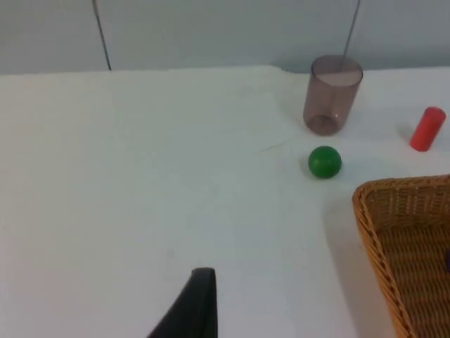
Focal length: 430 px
Of the two objects, the cup and the green ball, the one with the shorter real length is the green ball.
Horizontally in the image, the red cylinder is, relative to the green ball, to the right.
Horizontally in the image, the cup is, relative to the red cylinder, to the left.
the on-screen vertical direction for getting the green ball to the cup is up
